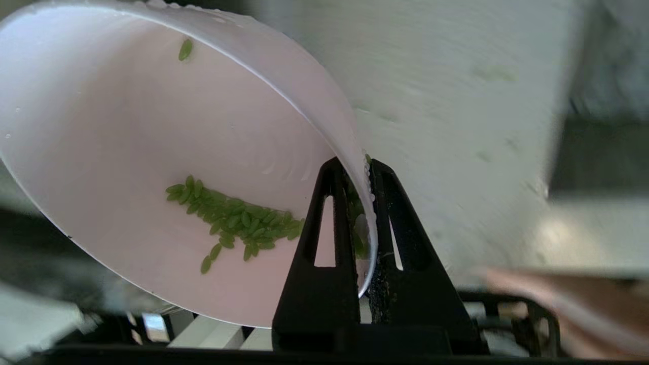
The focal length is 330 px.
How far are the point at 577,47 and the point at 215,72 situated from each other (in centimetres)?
30.0

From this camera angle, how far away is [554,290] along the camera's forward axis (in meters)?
0.389

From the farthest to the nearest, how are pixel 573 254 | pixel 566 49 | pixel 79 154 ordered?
1. pixel 573 254
2. pixel 566 49
3. pixel 79 154

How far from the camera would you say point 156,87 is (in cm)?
11.8

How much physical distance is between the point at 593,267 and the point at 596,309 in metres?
0.056

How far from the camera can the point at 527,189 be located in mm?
341

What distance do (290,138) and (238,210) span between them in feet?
0.131

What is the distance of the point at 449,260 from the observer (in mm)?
406

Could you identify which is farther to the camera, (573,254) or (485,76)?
(573,254)

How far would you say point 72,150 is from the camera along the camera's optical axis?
0.360 feet

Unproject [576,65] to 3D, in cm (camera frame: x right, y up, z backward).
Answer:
(21.4, 10.1, -27.6)

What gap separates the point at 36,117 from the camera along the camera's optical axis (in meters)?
0.100

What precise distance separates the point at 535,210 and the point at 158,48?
385 millimetres

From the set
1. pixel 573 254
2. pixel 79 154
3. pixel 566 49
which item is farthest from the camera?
pixel 573 254

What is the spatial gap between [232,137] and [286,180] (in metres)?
0.028

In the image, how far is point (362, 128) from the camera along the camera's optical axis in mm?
340

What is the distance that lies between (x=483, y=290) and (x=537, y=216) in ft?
0.386

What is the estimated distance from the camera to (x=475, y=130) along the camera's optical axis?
312mm

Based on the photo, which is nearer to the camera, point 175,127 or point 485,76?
point 175,127

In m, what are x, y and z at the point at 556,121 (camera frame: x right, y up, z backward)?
(0.212, 0.057, -0.297)

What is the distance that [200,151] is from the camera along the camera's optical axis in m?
0.137

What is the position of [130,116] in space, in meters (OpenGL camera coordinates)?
(-0.073, 0.025, -0.121)

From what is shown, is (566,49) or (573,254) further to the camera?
(573,254)
